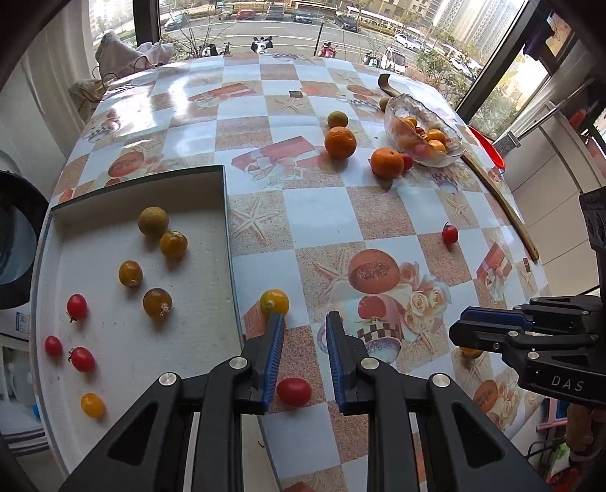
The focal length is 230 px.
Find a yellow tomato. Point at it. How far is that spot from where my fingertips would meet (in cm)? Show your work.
Where the fingertips would meet: at (304, 319), depth ≈ 13.1 cm
Yellow tomato: at (274, 302), depth ≈ 16.0 cm
Forward = object depth − fingertip depth = 16.0 − 13.1 = 2.9 cm
Right of the fingertips ≈ -2.2 cm
Down from the fingertips ≈ -0.5 cm
Total distance = √(forward² + right² + down²) = √(2.9² + (-2.2)² + (-0.5)²) = 3.7 cm
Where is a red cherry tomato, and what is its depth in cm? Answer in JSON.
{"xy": [294, 392], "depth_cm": 14.0}
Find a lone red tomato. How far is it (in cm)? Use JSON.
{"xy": [450, 234], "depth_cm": 22.2}
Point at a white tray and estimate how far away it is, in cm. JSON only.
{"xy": [205, 242], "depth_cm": 18.3}
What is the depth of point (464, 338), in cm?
12.4
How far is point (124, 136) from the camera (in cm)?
21.6
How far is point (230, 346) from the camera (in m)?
0.156
